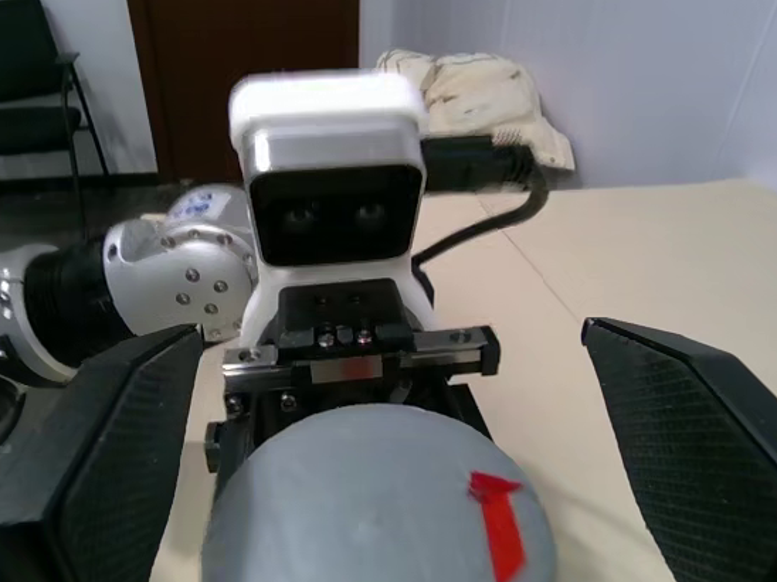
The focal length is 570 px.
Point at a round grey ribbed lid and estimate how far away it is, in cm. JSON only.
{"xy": [348, 527], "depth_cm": 8.4}
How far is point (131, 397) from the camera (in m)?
0.071
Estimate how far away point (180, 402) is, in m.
0.088
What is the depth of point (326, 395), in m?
0.154
